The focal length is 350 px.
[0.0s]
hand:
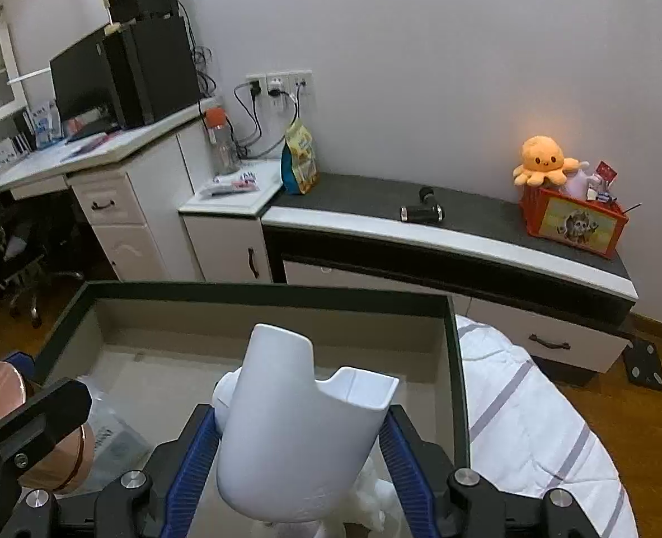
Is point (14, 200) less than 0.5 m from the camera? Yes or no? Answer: no
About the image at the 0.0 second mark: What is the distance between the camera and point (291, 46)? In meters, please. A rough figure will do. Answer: Estimated at 0.98 m.
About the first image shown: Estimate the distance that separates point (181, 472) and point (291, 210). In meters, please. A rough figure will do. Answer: Around 1.00 m, point to point.
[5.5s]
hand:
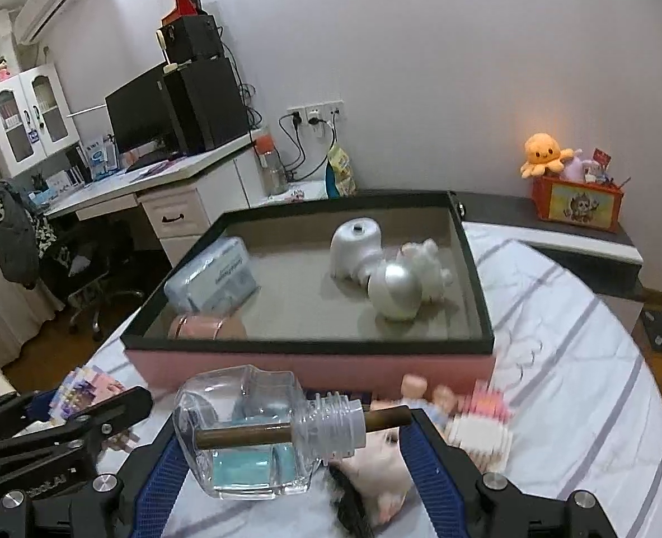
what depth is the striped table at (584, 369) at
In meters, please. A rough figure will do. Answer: That's 0.20 m.
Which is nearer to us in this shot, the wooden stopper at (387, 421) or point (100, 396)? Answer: The wooden stopper at (387, 421) is closest.
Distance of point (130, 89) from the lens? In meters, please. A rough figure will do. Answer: About 1.33 m.
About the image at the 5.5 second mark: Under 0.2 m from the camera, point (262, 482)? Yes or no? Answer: yes
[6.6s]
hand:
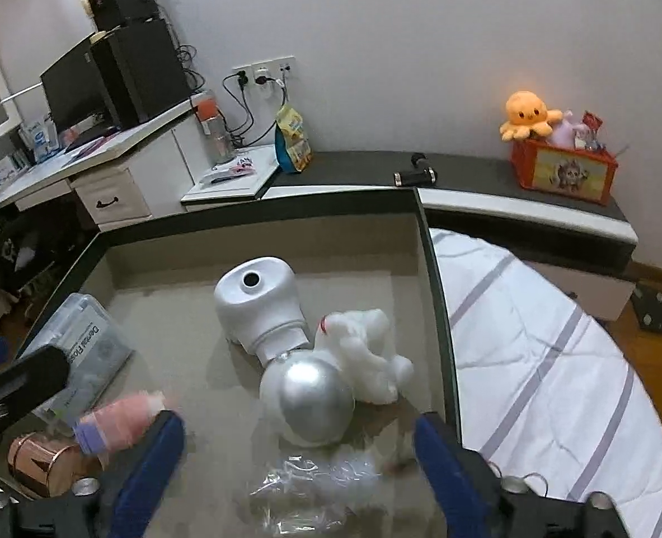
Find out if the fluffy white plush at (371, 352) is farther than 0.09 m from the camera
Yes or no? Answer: yes
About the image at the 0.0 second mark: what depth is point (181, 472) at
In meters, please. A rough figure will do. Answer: Estimated at 0.07 m.
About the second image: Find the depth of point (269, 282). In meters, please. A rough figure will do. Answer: 0.37 m or so.
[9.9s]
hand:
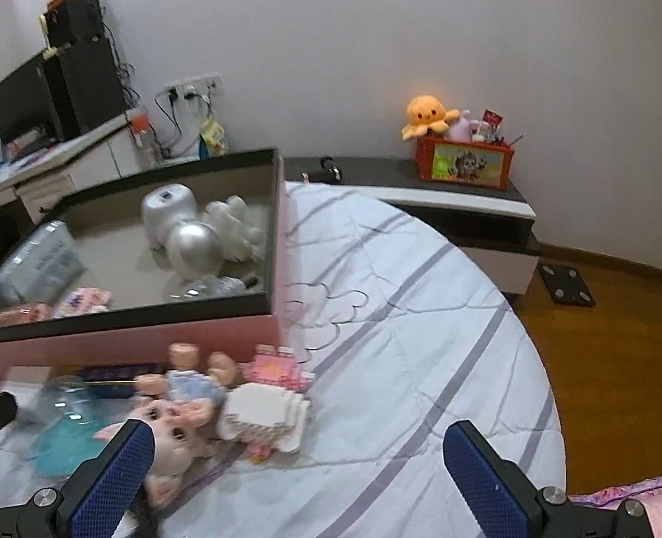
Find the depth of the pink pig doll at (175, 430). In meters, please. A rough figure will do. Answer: Roughly 0.13 m from the viewpoint.
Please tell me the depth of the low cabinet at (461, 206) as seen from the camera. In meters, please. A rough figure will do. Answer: About 1.01 m.
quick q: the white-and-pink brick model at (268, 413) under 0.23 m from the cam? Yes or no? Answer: yes
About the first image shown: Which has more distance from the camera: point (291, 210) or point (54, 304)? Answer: It's point (54, 304).
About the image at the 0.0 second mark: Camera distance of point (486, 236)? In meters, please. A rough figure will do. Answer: Close to 0.91 m.
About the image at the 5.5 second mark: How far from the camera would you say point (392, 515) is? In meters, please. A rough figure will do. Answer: Its depth is about 0.14 m.
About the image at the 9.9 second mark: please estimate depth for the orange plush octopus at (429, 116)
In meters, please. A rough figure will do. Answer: Depth: 1.04 m.
